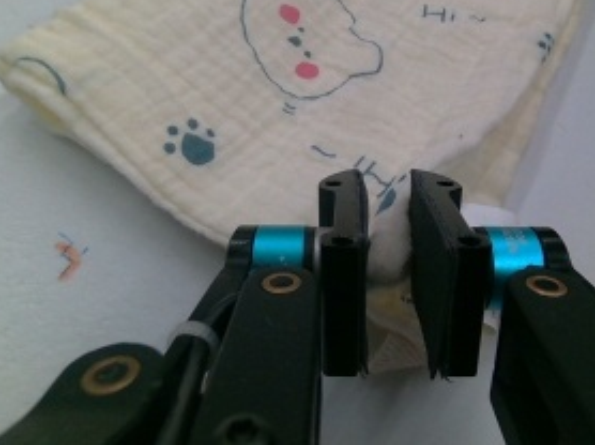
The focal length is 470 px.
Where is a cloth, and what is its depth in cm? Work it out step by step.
Position in the image: (300, 54)
Endpoints: (35, 108), (536, 108)
Span in pixels = 536 - 35 = 501 px
Real span ~ 16.7 cm
Depth = focal length * real span / span in pixels = 470 * 16.7 / 501 = 15.7 cm
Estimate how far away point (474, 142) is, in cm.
15.9
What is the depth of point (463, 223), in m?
0.085
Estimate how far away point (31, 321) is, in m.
0.108
